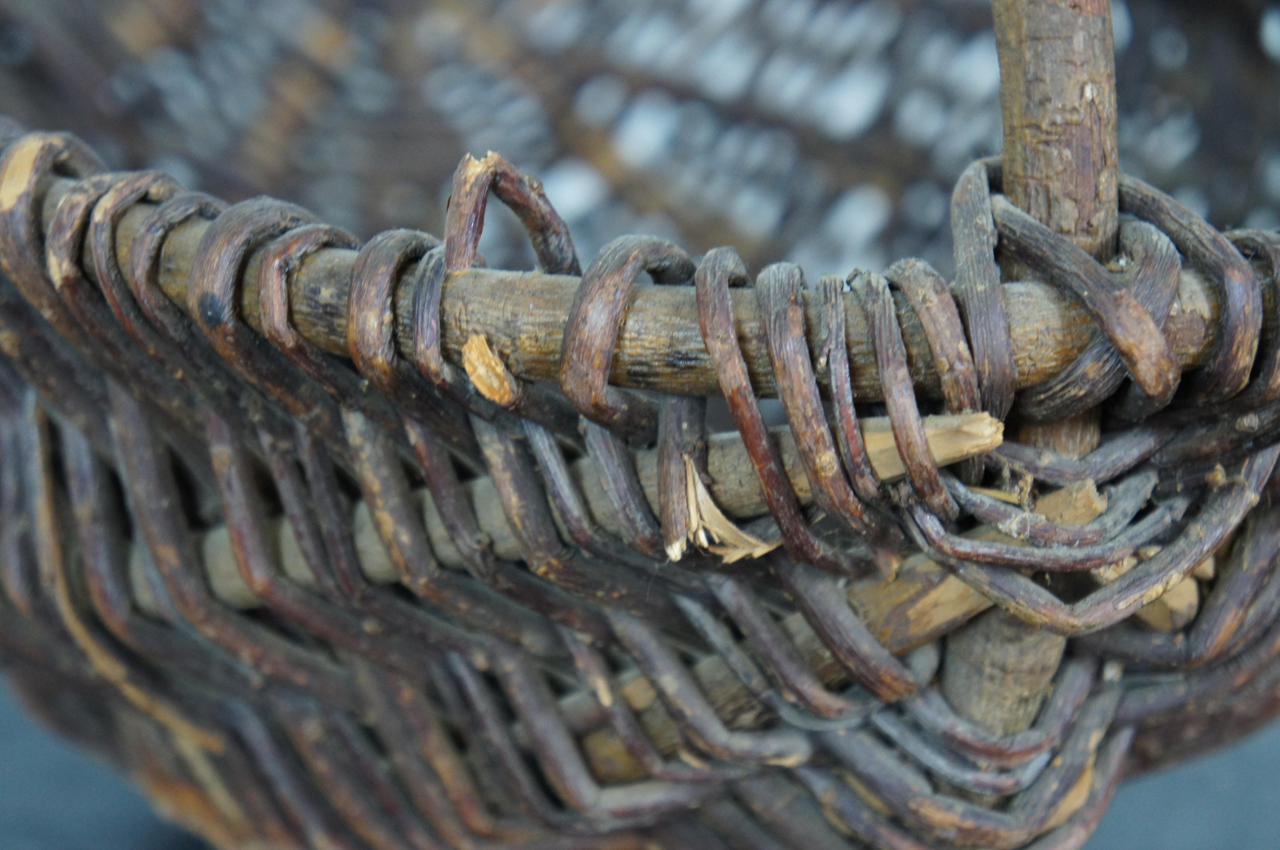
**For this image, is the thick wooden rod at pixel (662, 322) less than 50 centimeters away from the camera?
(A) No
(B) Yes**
(B) Yes

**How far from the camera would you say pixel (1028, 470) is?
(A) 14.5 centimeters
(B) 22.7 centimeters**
(B) 22.7 centimeters

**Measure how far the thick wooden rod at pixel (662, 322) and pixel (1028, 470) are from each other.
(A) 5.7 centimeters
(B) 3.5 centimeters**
(A) 5.7 centimeters

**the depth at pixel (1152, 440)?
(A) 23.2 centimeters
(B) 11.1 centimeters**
(A) 23.2 centimeters

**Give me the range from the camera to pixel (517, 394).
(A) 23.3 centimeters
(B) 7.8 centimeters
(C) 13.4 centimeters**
(A) 23.3 centimeters

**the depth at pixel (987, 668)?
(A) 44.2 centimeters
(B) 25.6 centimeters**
(B) 25.6 centimeters

